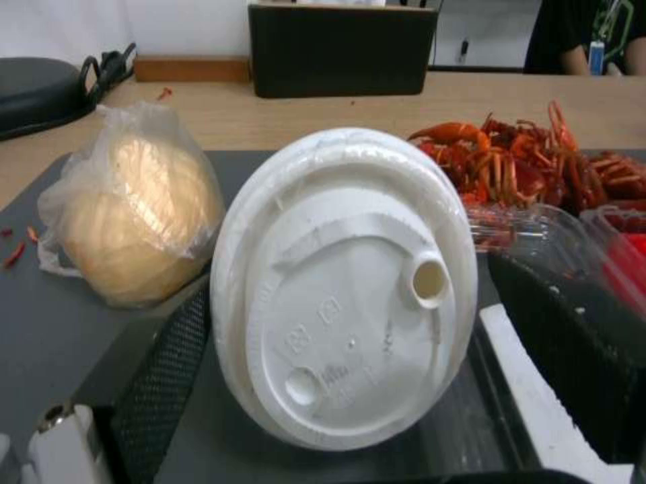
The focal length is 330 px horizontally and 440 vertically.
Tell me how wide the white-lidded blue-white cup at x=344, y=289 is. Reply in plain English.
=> To fit around the white-lidded blue-white cup at x=344, y=289, the fingers should spread 0.082 metres.
